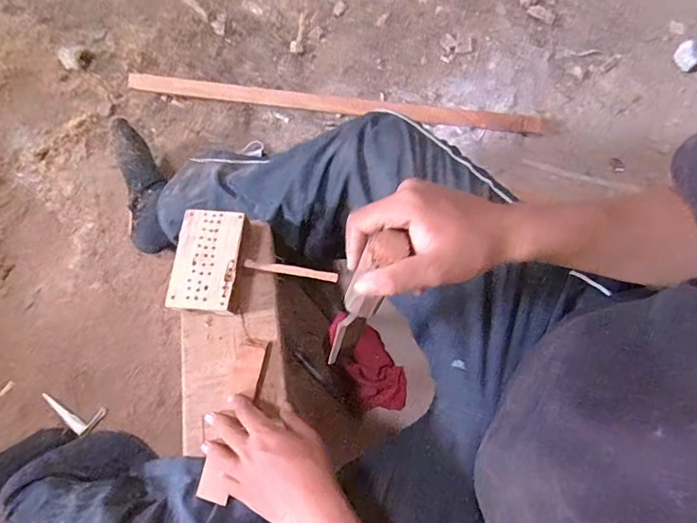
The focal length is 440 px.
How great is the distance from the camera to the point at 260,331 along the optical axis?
0.537 m

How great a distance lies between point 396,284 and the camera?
0.307m

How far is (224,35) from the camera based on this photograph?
3.301 ft

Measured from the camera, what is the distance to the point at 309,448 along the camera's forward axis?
0.408 m

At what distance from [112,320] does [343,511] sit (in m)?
0.596

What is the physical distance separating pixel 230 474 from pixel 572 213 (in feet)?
1.301

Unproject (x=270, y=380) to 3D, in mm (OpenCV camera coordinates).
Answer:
(-92, 141, 518)

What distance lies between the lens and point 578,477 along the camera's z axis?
28.1cm

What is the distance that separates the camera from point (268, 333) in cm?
53.5

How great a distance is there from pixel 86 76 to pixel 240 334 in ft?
2.509

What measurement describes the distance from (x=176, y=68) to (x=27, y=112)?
1.032ft

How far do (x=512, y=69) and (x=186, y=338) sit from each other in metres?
0.864

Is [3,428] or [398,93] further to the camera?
[398,93]

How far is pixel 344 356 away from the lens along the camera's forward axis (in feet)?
2.462

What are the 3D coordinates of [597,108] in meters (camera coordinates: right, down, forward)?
(0.516, -0.316, 0.904)

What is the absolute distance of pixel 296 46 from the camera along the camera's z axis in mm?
976

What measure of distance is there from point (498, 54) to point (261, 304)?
0.791 metres

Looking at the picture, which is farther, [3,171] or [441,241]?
[3,171]

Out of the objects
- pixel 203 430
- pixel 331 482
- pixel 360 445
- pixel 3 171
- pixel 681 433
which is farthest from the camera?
pixel 3 171

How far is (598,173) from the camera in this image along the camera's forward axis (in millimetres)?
864

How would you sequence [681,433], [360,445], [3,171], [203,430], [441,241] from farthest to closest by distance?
[3,171]
[360,445]
[203,430]
[441,241]
[681,433]

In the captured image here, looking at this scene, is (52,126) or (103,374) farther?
(52,126)

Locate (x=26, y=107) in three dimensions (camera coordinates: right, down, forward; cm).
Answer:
(-67.0, -32.1, 90.7)
